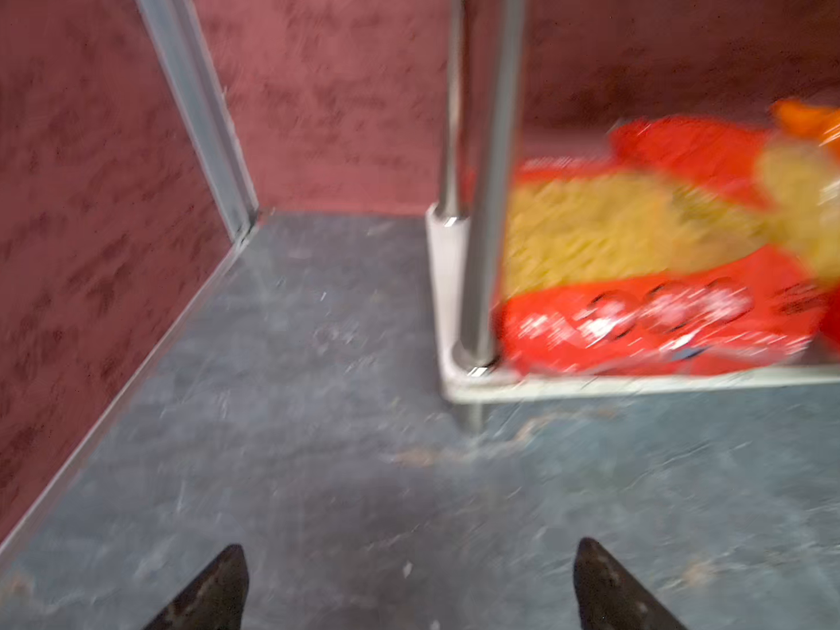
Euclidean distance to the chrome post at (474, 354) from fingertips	5.3 inches
